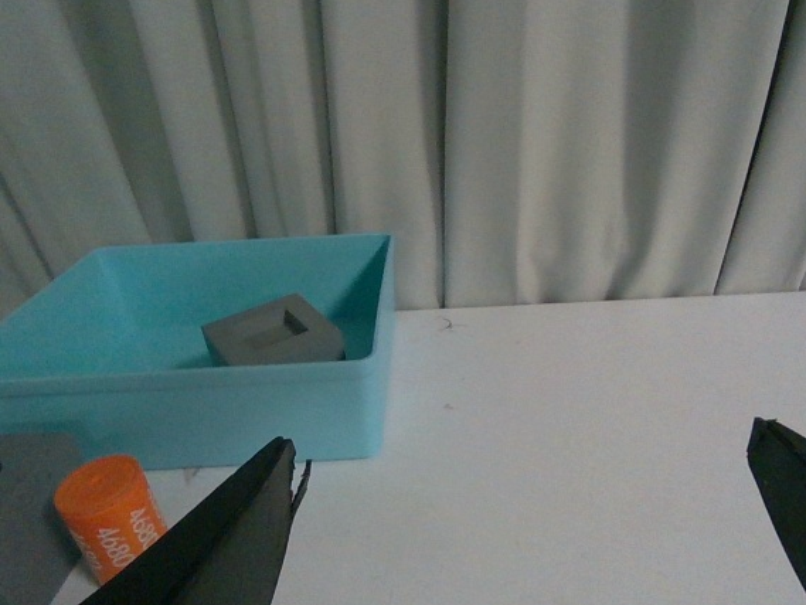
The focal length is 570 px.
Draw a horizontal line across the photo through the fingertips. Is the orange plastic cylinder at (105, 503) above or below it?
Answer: In the photo, the orange plastic cylinder at (105, 503) is below the fingertips.
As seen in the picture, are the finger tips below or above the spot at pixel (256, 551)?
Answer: In the picture, the finger tips are above the spot at pixel (256, 551).
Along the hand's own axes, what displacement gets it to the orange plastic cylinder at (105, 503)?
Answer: It's 210 millimetres left, 186 millimetres down and 148 millimetres forward.
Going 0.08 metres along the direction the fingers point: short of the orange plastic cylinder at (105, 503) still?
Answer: yes
